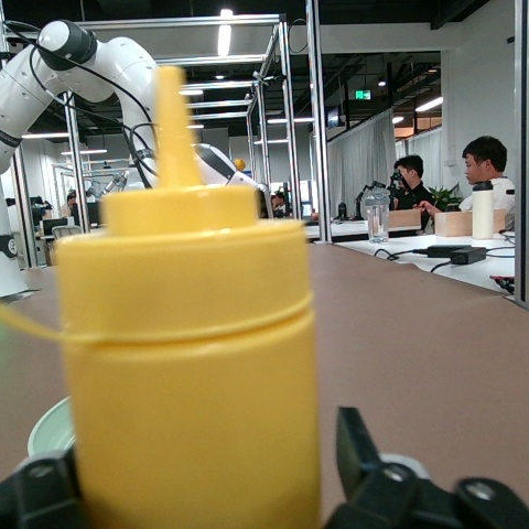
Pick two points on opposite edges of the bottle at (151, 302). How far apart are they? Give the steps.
True size ≈ 5.4 cm
Endpoints: (61, 308), (312, 293)
Size in the image = √((312 - 61)² + (308 - 293)²) = 251 px
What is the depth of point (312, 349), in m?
0.10
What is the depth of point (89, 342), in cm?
8.1
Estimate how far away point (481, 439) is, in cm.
29.1
